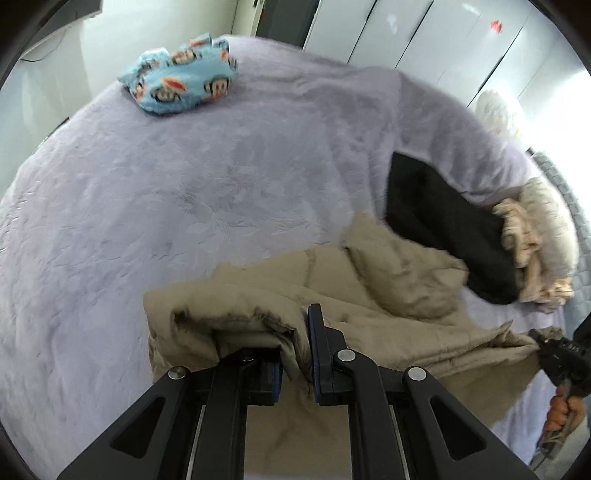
Q1. How far is the lavender plush bedspread at (185, 222) from me, looking through this camera?
A1. Depth: 28.3 cm.

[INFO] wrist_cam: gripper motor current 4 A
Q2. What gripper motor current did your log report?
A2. The log reported a gripper motor current of 4 A.

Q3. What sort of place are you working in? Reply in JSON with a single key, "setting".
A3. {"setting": "bedroom"}

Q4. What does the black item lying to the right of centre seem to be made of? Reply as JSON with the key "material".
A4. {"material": "fabric"}

Q5. Give me the direct distance from the point at (266, 185) to the lavender plush bedspread at (185, 222).
A5. Roughly 14.5 cm.

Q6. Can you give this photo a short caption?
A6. Gripper over khaki clothing

Q7. in the picture how much farther away the point at (250, 128) is than the point at (124, 373)
A7. Just about 23.1 cm.

